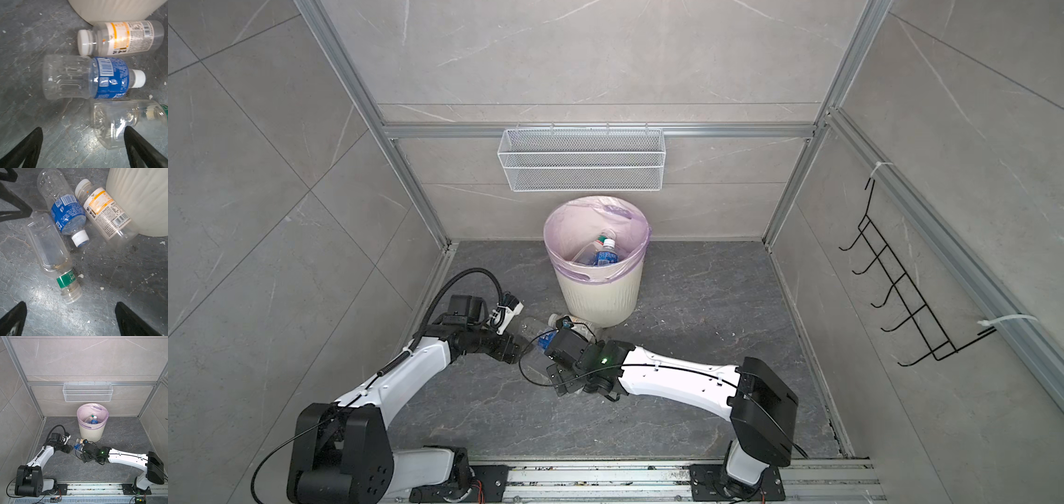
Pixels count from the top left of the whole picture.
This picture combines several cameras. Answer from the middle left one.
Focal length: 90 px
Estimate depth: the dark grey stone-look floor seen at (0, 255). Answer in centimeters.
20.9

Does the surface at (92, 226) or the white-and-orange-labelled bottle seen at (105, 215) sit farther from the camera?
surface at (92, 226)

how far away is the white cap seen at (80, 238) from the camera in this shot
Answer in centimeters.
17.9

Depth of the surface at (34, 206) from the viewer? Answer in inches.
9.1

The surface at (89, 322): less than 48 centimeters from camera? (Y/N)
Y.

